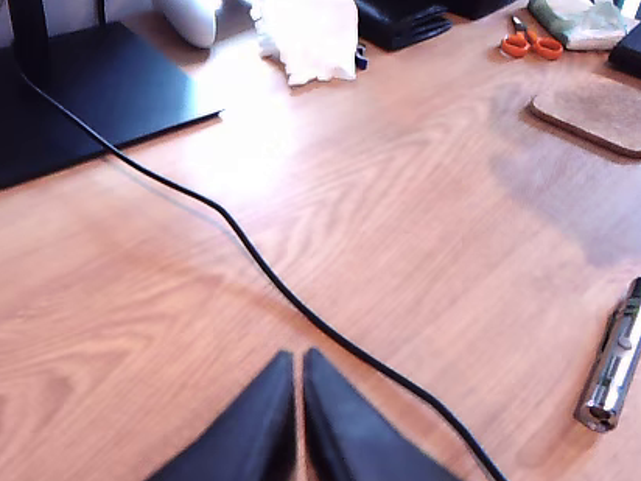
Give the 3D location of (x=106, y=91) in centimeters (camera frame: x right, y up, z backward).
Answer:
(-16.8, 11.8, -54.2)

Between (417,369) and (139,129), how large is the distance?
271mm

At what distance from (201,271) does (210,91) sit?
0.710ft

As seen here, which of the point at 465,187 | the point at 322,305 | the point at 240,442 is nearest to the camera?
the point at 240,442

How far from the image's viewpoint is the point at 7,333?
14.15 inches

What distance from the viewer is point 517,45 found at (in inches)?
26.41

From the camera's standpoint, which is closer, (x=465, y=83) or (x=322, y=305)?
(x=322, y=305)

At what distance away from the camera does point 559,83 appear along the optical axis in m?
0.63

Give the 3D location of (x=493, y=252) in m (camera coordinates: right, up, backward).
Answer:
(0.107, -0.008, -0.444)

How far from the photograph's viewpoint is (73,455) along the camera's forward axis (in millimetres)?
311

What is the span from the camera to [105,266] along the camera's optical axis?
40.4 cm

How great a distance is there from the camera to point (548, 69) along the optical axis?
2.122 ft

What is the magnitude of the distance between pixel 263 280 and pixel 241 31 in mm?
338

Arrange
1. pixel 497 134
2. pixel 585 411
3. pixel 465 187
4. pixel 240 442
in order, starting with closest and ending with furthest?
pixel 240 442 < pixel 585 411 < pixel 465 187 < pixel 497 134

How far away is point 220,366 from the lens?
357 millimetres

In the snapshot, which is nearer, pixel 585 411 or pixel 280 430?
pixel 280 430

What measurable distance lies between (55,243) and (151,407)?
13.6cm

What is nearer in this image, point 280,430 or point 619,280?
point 280,430

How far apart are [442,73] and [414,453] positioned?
569mm

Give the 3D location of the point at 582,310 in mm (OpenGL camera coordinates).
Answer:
(149, -40, -412)

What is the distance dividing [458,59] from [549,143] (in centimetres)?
14.5

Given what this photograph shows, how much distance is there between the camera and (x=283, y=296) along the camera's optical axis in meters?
0.40

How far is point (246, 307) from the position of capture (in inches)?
15.32
